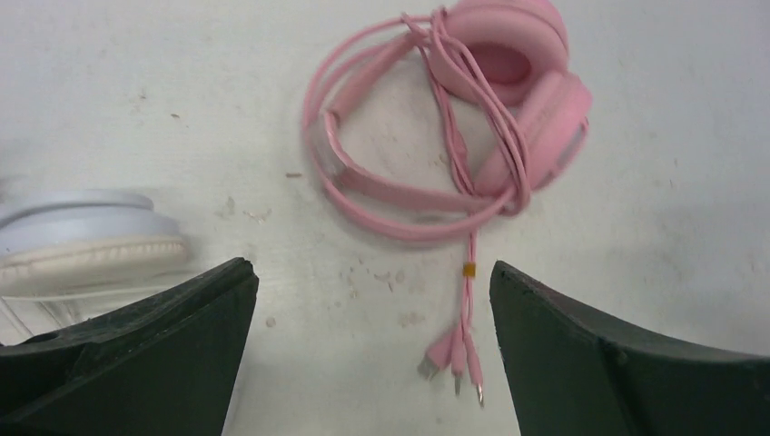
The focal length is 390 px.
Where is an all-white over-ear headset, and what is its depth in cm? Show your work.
Pixel: (83, 238)
Edge pixels: (83, 191), (96, 284)
Size in pixels = √((96 - 83)² + (284 - 191)²) = 94 px
True size ≈ 4.8 cm
Distance = focal length · true size / size in pixels = 390 · 4.8 / 94 = 19.9 cm
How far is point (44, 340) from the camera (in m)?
0.07
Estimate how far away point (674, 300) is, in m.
0.36
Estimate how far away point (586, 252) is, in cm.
35.3
